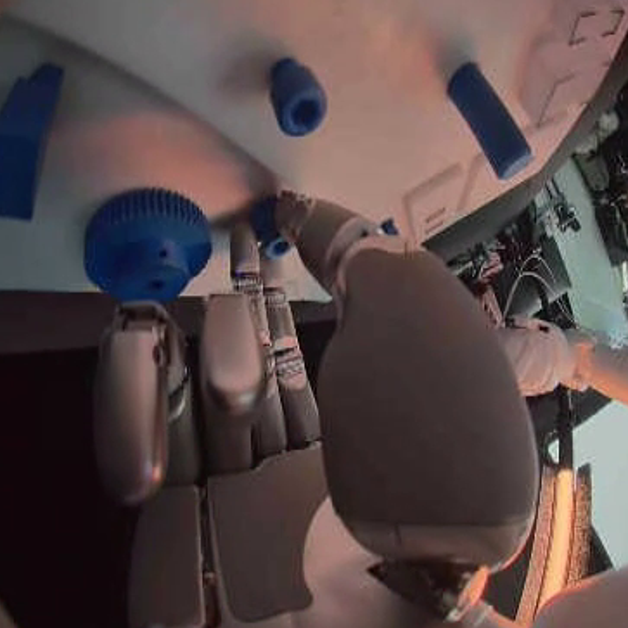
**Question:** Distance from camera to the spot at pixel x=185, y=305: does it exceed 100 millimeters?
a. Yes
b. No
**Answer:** a

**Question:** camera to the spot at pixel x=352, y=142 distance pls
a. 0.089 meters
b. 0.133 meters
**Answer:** a

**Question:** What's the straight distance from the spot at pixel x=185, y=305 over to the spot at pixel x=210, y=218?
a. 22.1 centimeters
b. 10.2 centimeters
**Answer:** b

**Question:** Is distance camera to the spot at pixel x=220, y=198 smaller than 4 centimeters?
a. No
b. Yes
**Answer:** a

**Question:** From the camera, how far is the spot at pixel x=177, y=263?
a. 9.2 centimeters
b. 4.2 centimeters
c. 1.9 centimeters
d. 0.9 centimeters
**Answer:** a

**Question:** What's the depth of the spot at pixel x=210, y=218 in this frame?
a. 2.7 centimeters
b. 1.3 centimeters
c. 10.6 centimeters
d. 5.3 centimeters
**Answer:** c

